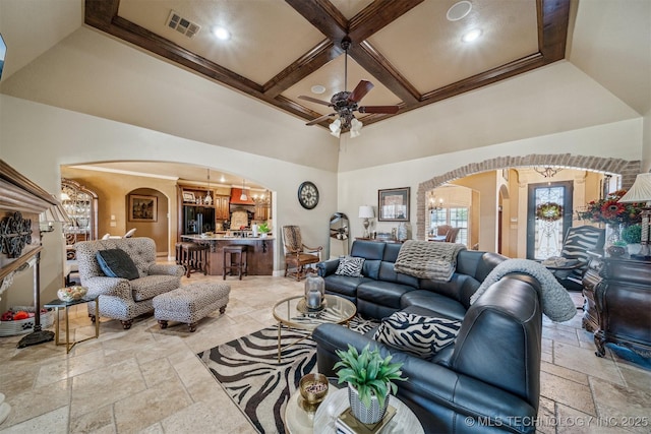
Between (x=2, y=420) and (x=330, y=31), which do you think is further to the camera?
(x=330, y=31)

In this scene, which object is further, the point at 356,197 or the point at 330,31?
the point at 356,197

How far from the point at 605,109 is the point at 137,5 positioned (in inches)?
227

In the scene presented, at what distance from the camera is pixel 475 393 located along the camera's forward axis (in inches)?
36.9

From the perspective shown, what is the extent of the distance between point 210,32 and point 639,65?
176 inches

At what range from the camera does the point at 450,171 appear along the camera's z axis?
5.03 metres

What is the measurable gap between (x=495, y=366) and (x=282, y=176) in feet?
17.8

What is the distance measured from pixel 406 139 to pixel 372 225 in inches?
87.7

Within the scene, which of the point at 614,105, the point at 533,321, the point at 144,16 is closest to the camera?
the point at 533,321

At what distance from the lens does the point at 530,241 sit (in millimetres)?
7066

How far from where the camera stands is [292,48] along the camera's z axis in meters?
3.04

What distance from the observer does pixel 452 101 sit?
414 cm

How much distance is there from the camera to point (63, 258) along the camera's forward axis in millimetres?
3371

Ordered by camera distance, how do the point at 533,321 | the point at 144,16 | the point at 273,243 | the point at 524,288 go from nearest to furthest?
the point at 533,321 < the point at 524,288 < the point at 144,16 < the point at 273,243

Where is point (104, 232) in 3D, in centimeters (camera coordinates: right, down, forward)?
(-624, 43, 696)

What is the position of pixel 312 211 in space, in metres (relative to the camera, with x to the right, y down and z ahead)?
(-0.34, -0.13, 6.55)

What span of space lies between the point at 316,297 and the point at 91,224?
7.55 m

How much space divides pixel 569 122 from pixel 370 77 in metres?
3.03

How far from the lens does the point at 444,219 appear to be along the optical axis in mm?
10086

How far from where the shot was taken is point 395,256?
3.57 meters

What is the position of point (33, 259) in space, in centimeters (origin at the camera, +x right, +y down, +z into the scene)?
(-260, 38, 220)

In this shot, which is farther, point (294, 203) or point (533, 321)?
point (294, 203)

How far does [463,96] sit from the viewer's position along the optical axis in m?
4.00
